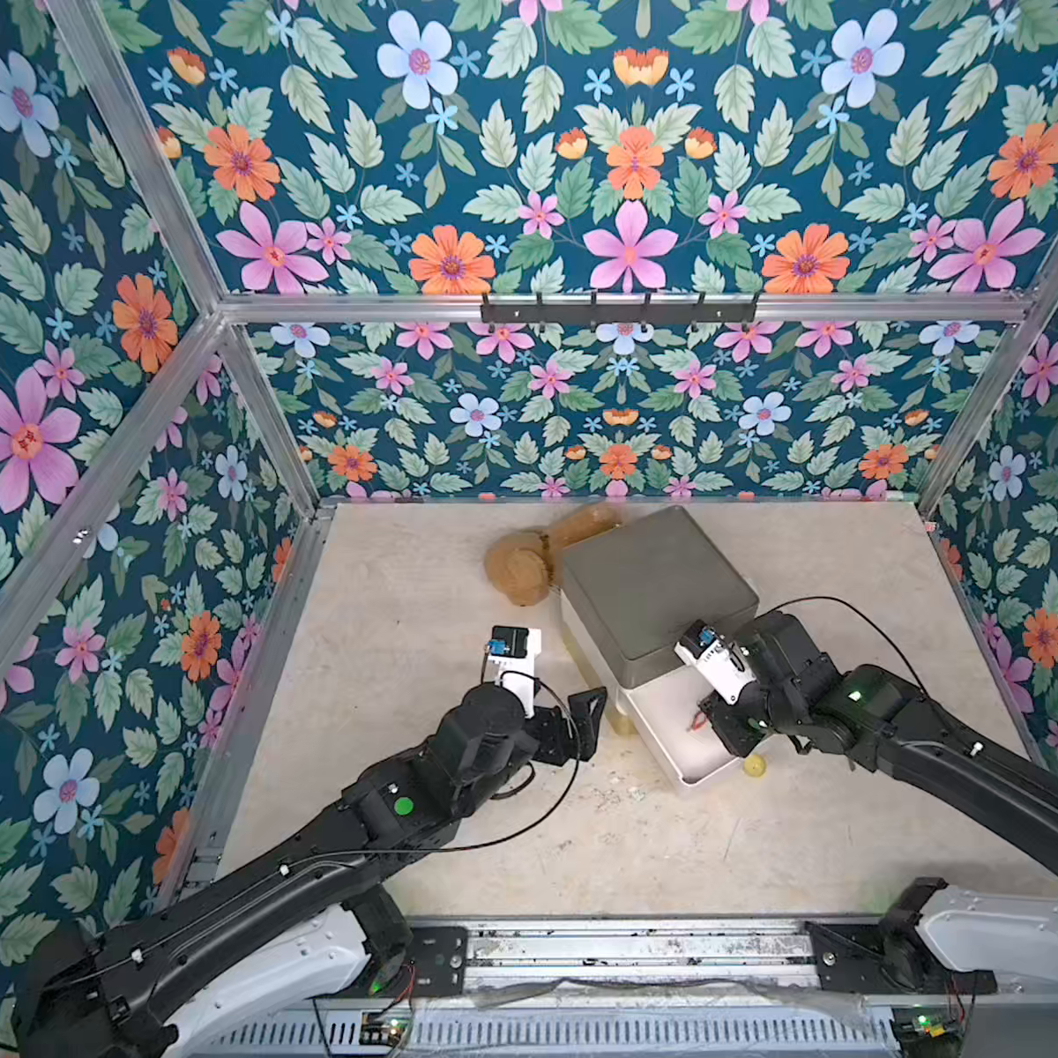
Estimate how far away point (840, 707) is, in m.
0.562
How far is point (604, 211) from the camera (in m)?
0.859
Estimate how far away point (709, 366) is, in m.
1.052
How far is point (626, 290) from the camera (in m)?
0.954
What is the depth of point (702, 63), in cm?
72.5
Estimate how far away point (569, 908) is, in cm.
79.3
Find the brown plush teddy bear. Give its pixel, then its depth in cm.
(525, 564), 99.3 cm
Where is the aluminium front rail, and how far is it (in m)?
(555, 987), 0.736 m
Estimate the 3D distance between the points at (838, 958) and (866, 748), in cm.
35.8
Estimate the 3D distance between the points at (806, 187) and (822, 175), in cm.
2.2
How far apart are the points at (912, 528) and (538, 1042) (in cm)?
101.1
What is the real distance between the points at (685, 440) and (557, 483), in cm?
25.6
